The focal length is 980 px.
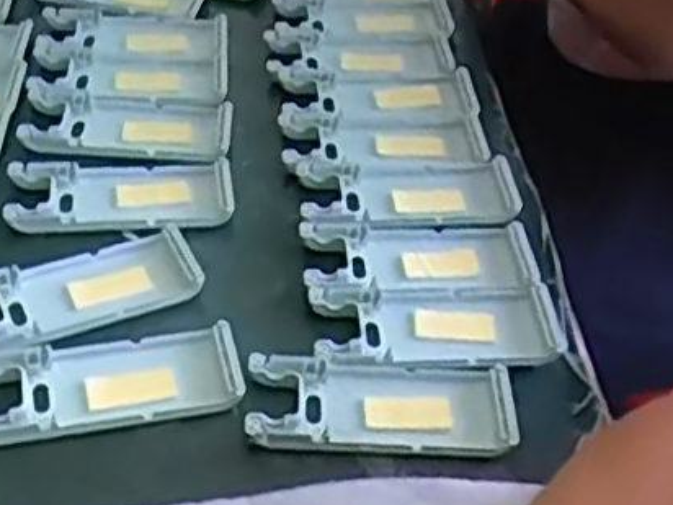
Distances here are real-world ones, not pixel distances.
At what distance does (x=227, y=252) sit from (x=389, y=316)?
0.263ft

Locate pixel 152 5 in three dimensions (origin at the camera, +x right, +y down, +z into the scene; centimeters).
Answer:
(-11.0, -14.8, 58.4)

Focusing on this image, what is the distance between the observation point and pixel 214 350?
401 mm

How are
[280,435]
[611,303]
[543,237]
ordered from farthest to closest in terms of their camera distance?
[611,303] → [543,237] → [280,435]

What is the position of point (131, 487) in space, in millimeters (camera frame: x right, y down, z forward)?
(-80, 91, 378)

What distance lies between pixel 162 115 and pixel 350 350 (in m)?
0.18

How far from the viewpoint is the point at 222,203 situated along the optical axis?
18.05 inches

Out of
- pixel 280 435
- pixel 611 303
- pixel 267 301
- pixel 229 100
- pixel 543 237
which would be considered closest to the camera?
pixel 280 435

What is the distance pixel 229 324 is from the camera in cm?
40.7

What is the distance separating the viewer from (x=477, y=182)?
49.2 centimetres

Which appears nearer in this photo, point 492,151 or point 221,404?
point 221,404

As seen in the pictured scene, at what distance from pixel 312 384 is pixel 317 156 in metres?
0.14

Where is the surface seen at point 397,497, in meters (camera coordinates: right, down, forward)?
(0.022, 0.088, 0.354)

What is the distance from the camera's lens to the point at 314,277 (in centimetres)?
43.0

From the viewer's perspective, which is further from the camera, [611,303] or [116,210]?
[611,303]

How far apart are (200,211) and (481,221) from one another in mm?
134

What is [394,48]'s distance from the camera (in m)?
0.57

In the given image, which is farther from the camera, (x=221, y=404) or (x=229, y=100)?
(x=229, y=100)

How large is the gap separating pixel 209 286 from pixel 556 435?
0.16 metres

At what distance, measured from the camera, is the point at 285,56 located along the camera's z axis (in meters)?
0.56

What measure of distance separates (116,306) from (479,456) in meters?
0.16

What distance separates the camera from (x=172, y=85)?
20.67 inches

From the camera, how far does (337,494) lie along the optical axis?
353mm
